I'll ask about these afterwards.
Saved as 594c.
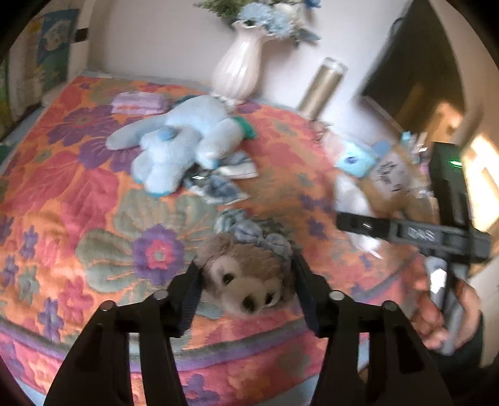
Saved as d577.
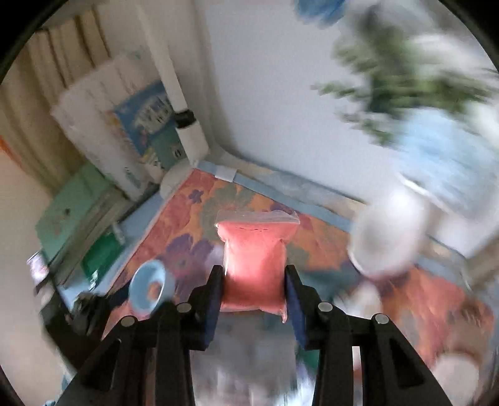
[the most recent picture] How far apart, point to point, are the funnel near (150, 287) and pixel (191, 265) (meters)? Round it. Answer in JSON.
{"value_m": 0.08}
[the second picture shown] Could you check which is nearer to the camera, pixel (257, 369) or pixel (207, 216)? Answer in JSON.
{"value": "pixel (257, 369)"}
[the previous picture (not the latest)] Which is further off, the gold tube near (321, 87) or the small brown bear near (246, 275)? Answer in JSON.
{"value": "gold tube"}
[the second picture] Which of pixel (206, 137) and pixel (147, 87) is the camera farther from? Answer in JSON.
{"value": "pixel (206, 137)"}
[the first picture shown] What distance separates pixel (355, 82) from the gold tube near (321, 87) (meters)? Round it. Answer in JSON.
{"value_m": 0.17}
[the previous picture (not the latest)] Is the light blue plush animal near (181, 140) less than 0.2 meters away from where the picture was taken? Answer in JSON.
{"value": true}
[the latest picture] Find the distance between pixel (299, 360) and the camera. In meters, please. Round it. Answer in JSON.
{"value_m": 0.18}
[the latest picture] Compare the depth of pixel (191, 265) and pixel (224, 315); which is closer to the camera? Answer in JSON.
{"value": "pixel (224, 315)"}
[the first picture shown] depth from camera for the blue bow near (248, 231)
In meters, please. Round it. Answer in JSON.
{"value_m": 0.10}
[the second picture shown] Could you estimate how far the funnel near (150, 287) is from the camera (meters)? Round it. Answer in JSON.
{"value_m": 0.22}
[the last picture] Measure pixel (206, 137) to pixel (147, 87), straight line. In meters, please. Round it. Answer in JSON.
{"value_m": 0.17}
